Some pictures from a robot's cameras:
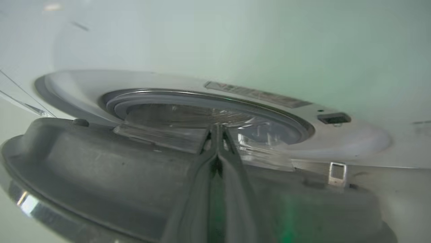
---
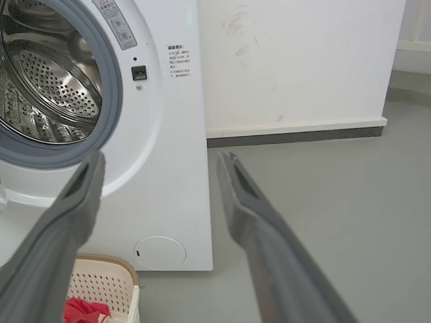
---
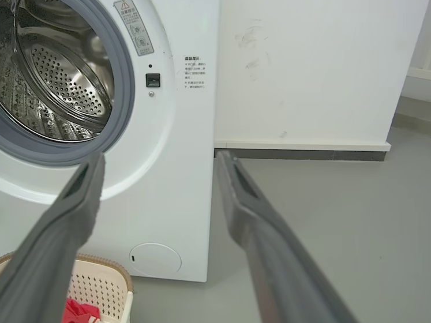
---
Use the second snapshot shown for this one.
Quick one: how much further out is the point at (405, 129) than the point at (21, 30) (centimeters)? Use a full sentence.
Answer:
The difference in camera distance, the point at (405, 129) minus the point at (21, 30), is 55.1 cm.
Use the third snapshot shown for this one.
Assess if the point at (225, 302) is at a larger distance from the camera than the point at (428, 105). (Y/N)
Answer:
N
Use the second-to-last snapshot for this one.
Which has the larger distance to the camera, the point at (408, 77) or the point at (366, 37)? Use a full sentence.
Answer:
When the point at (408, 77) and the point at (366, 37) are compared by camera distance, the farther is the point at (408, 77).
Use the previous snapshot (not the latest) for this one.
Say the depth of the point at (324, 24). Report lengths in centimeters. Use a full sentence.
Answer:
Seen from the camera, the point at (324, 24) lies at a depth of 96.3 cm.
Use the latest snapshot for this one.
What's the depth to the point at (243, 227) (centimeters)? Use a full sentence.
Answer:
The z-distance from the camera to the point at (243, 227) is 9.0 cm.
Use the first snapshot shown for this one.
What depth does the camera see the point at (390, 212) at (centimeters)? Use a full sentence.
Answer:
Measured from the camera, the point at (390, 212) is 41.5 cm away.
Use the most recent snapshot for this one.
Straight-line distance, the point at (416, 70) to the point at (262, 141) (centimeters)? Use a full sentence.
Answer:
Between the point at (416, 70) and the point at (262, 141), the distance is 92.9 cm.
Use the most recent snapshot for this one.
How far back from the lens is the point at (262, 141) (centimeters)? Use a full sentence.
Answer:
The point at (262, 141) appears at a camera distance of 114.5 cm.
